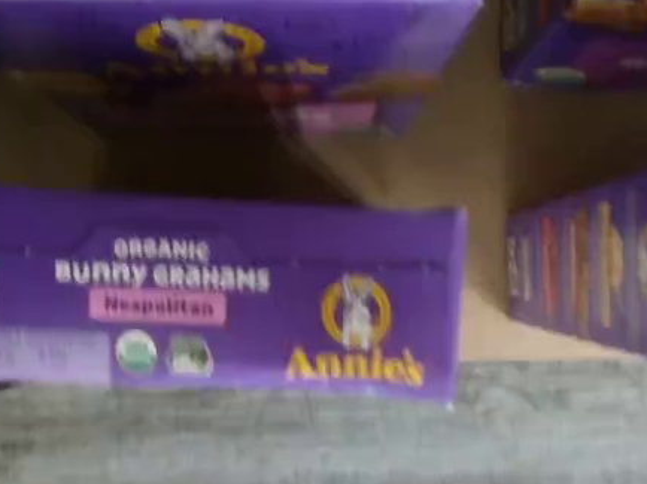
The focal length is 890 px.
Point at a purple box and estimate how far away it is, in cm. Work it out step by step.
Pixel: (6, 285)
Opposite edges: (164, 389), (172, 200)
Apparent span = sqrt((172 - 164)^2 + (389 - 200)^2) = 189 px
Actual span: about 4.4 cm
Depth = focal length * actual span / apparent span = 890 * 4.4 / 189 = 20.7 cm
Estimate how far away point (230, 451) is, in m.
0.479
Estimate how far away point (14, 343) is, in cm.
20.8
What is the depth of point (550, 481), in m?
0.462
